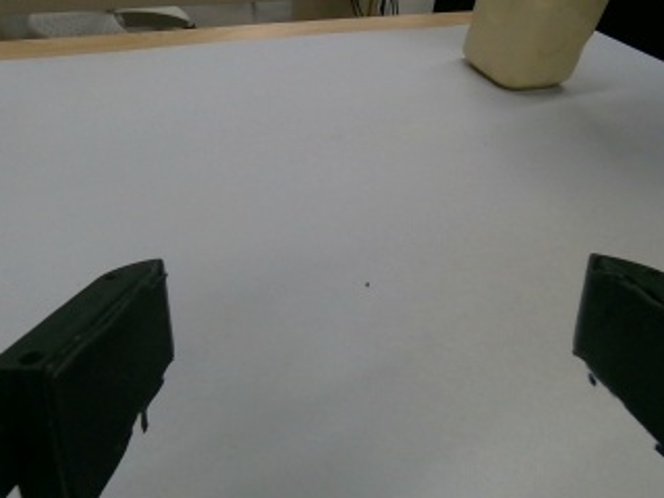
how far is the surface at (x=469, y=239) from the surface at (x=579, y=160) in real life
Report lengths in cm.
13.8
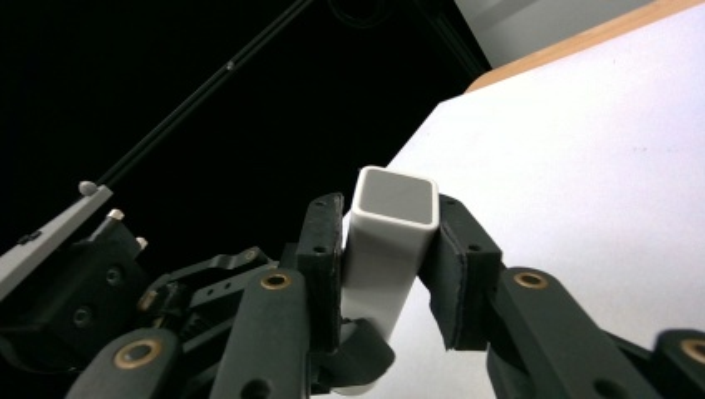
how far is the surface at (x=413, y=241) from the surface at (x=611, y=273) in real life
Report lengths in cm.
16.2
